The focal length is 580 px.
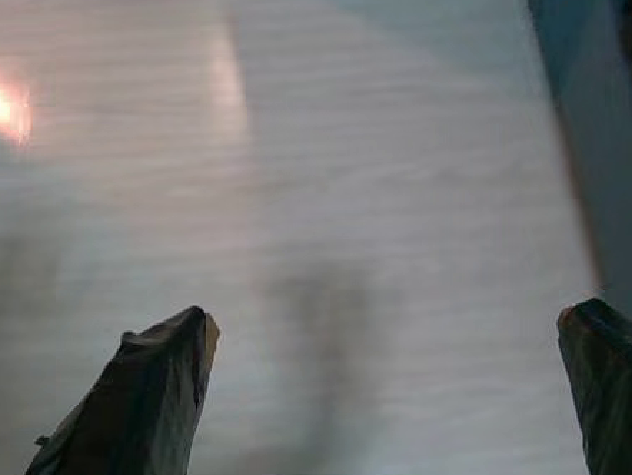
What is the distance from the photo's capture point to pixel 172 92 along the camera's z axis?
86.1cm

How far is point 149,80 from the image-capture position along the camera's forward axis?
0.867 m

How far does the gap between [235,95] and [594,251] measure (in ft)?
1.771

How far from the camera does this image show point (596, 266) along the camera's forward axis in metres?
0.744

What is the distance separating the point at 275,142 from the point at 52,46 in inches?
15.06

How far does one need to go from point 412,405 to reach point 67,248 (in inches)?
20.23

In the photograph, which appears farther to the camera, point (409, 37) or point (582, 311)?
point (409, 37)

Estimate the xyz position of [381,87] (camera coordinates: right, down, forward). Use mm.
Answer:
(95, -216, 850)

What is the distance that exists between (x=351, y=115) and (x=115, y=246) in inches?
14.86

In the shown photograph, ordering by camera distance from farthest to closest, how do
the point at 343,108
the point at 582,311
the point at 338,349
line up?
1. the point at 343,108
2. the point at 338,349
3. the point at 582,311

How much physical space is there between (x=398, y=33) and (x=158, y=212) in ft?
1.442

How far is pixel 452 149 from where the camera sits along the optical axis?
819 millimetres

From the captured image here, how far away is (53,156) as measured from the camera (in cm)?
84.7

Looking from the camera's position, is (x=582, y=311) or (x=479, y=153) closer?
(x=582, y=311)

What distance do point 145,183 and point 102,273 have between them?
0.450 ft

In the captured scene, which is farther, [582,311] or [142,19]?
[142,19]

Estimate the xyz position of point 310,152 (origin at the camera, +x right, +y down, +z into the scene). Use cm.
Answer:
(-0.6, -11.9, 82.5)

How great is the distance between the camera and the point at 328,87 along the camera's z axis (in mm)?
853

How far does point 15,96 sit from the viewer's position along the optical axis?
0.878m

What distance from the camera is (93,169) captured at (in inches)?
32.86

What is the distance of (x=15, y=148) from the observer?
856 millimetres

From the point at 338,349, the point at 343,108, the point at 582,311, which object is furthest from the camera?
the point at 343,108

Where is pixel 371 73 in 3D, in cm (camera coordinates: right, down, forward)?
(8.1, -23.9, 85.8)
